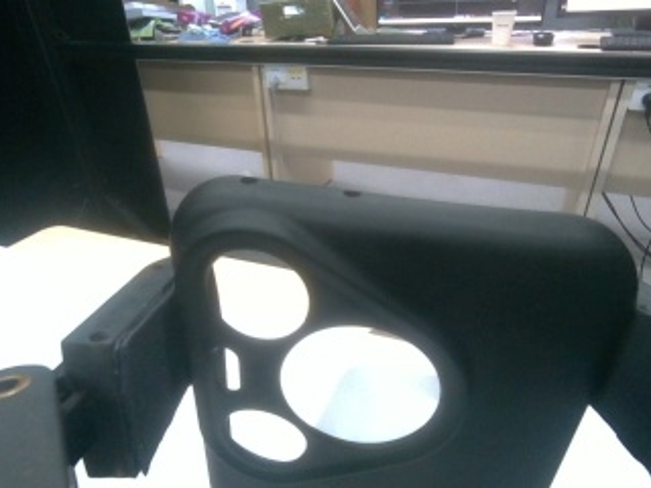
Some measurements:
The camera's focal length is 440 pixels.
Would you say the surface at column 381, row 310 or the surface at column 287, row 129 is farther from the camera?
(A) the surface at column 287, row 129 (B) the surface at column 381, row 310

(A) the surface at column 287, row 129

Estimate how far from the lens the surface at column 593, row 236 is.
(A) 0.07 metres (B) 0.12 metres

(A) 0.07 metres

2 metres — is the surface at column 82, row 198 closer than that to the camera?
(A) No (B) Yes

(B) Yes

Under 0.15 metres from the camera, the surface at column 635, row 385?
(A) Yes (B) No

(A) Yes

